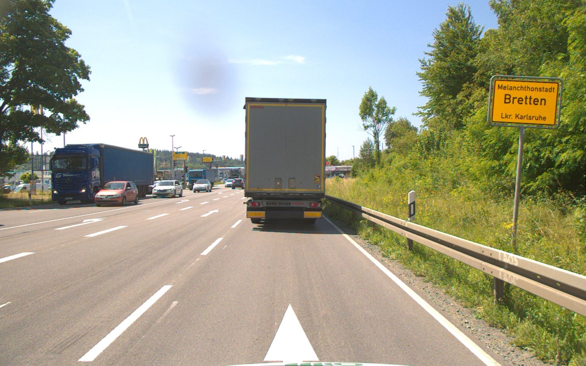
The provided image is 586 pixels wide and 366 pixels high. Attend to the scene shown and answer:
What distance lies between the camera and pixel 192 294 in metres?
6.71

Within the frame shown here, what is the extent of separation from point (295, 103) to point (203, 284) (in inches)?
347

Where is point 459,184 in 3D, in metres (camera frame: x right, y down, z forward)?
(7.07, 0.20, 21.53)

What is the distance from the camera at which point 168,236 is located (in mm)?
13560

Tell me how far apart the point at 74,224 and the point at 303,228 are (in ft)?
25.9

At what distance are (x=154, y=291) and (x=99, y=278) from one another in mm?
1314

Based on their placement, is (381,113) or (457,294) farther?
(381,113)

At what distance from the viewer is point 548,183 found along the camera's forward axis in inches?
488

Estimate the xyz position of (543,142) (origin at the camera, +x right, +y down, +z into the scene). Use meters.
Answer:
(6.35, -0.93, 12.74)

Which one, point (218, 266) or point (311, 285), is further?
point (218, 266)

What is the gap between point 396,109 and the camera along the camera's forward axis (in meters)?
47.5

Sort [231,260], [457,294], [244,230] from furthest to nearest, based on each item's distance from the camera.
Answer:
[244,230] > [231,260] > [457,294]

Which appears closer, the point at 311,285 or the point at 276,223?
the point at 311,285

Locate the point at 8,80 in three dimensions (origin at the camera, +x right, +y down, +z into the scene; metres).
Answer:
(-19.39, -6.36, 33.03)

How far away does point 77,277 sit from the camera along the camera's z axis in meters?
7.77

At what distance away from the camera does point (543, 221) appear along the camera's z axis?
10.2 metres

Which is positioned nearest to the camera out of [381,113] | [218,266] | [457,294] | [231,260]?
[457,294]

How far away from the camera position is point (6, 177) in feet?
139

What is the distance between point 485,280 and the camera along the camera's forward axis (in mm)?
6343

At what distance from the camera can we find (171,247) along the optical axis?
11138 millimetres

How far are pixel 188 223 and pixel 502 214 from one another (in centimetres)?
1047

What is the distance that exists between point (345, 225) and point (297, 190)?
3.23m

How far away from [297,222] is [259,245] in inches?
269
